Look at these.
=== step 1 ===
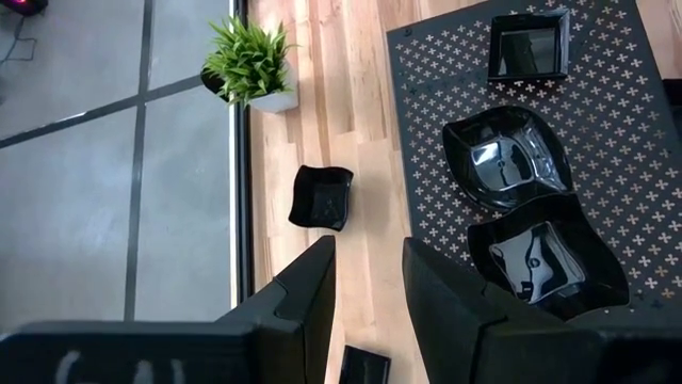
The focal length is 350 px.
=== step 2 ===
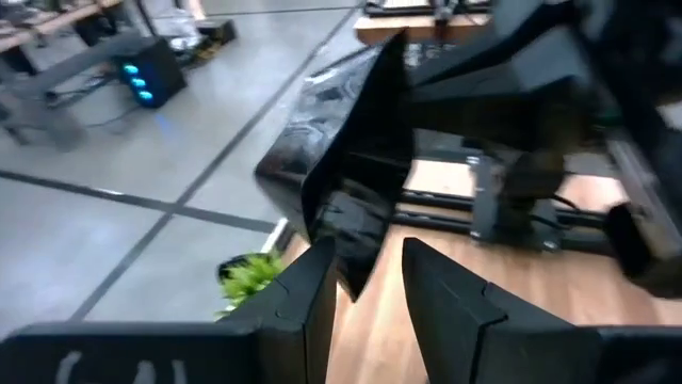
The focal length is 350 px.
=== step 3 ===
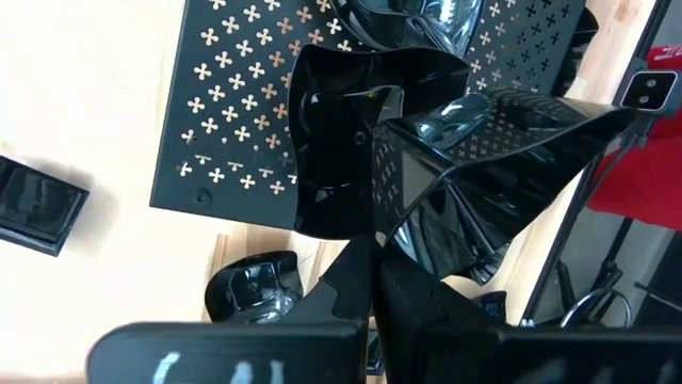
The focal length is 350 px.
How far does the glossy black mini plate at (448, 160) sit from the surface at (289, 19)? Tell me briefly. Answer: I get 0.13m.
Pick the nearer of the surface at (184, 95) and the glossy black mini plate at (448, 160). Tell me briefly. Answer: The glossy black mini plate at (448, 160) is in front.
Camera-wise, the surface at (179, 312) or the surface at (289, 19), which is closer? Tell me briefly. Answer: It looks like the surface at (289, 19) is nearer.
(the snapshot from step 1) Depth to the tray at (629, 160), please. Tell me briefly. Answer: I'd estimate 0.28m.
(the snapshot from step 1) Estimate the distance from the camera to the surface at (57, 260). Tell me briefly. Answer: Somewhere near 2.16m.
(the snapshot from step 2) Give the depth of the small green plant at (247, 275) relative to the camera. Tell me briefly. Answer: Roughly 0.42m from the viewpoint.
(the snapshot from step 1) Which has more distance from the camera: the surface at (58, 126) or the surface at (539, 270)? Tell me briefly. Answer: Probably the surface at (58, 126).
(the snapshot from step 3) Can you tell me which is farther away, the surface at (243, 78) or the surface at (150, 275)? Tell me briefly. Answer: Farther: the surface at (150, 275)
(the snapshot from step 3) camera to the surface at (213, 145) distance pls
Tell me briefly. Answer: 0.18m or so.
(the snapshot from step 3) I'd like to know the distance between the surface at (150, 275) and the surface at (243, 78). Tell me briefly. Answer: That's roughly 0.24m.
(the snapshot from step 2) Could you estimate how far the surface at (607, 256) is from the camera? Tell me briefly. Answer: It's roughly 0.52m from the lens.
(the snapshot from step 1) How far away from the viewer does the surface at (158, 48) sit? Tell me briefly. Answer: 2.23m or so.
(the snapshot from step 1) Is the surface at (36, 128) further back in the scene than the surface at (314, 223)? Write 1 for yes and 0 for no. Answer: 1
